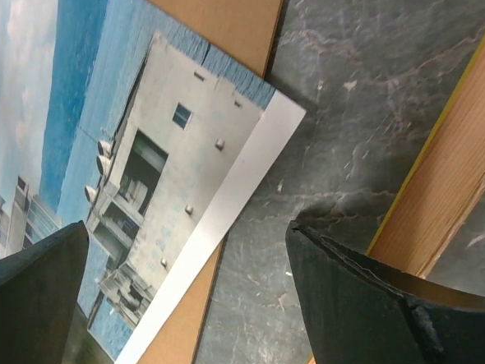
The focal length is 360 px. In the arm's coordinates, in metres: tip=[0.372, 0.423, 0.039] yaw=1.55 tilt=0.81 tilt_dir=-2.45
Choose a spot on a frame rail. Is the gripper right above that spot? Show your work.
Frame rail: pixel (469, 148)
Going straight down, the gripper lands at: (220, 210)
Error right in the image ≈ 0.089 m
Error up in the image ≈ 0.041 m
Image right, in the arm's axes = (cos(yaw), sin(yaw)) = (cos(1.55), sin(1.55)) = (0.021, 1.000)
Image up, in the arm's axes = (-sin(yaw), cos(yaw)) = (-1.000, 0.021)
Move = error right × image right + error up × image up = 0.089 × (0.021, 1.000) + 0.041 × (-1.000, 0.021) = (-0.039, 0.090) m
Target = tip + move = (0.372, 0.423) + (-0.039, 0.090) = (0.333, 0.513) m
Distance to move = √((-0.039)² + 0.090²) = 0.098 m
Lined up (within 0.02 m)? 0.098 ≥ 0.02, so no
